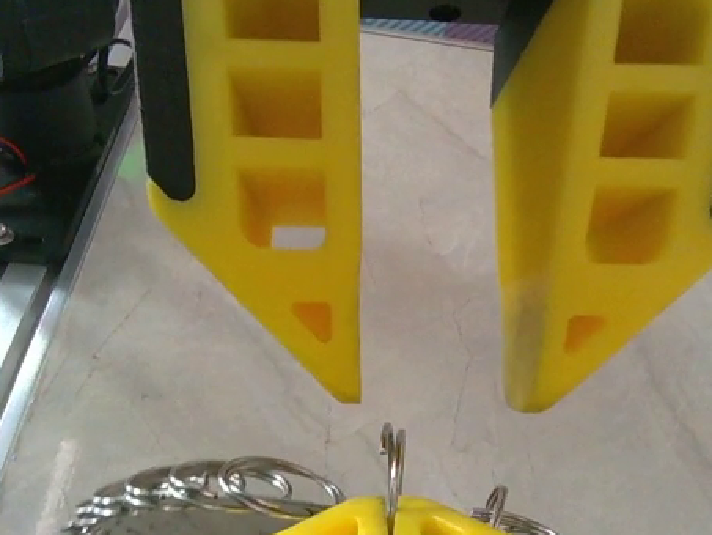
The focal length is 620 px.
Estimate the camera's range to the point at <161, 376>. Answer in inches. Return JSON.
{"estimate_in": 13.0}
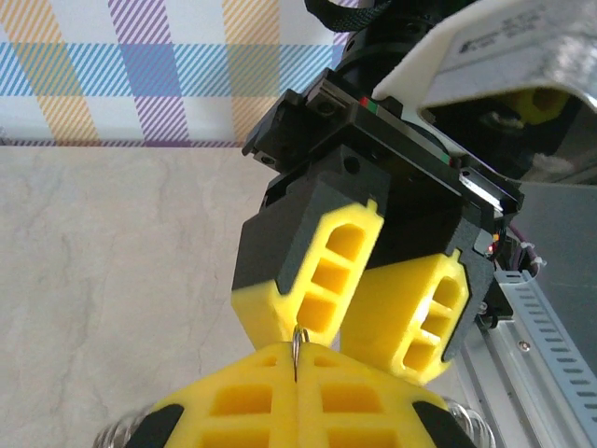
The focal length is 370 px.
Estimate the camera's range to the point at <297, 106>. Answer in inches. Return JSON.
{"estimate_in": 5.0}
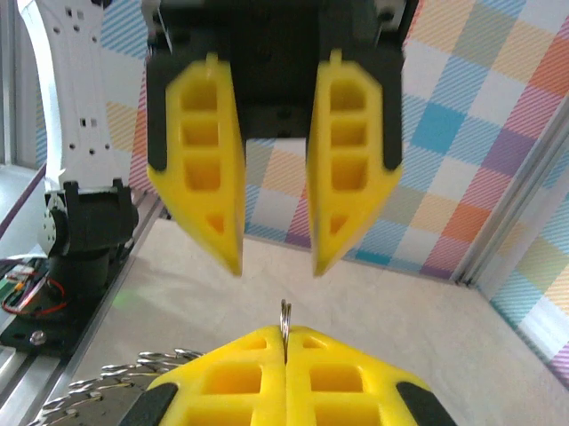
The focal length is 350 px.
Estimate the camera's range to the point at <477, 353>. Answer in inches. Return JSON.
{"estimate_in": 22.4}
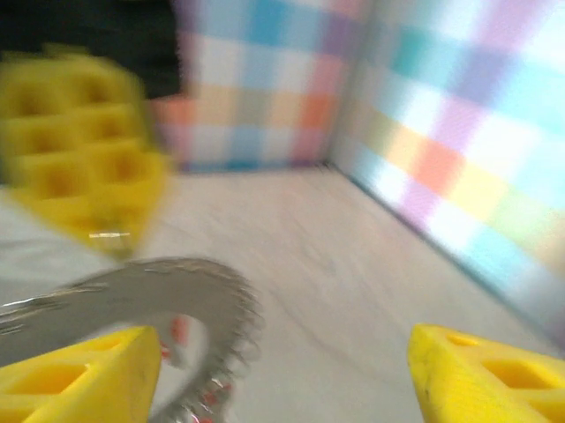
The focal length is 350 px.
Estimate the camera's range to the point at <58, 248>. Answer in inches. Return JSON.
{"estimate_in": 18.0}
